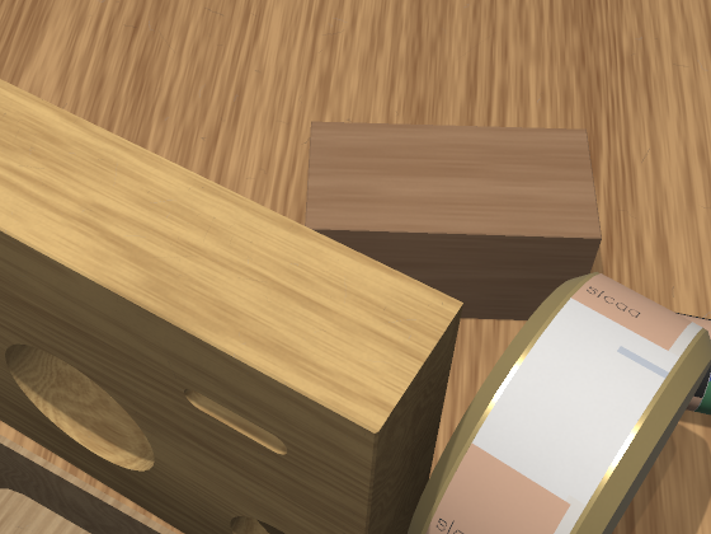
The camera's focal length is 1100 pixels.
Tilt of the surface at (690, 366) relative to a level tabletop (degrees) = 48
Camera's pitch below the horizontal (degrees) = 53
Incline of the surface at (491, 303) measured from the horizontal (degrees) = 90
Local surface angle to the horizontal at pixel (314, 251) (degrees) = 0
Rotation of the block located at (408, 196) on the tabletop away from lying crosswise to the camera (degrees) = 1
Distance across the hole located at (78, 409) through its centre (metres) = 0.05
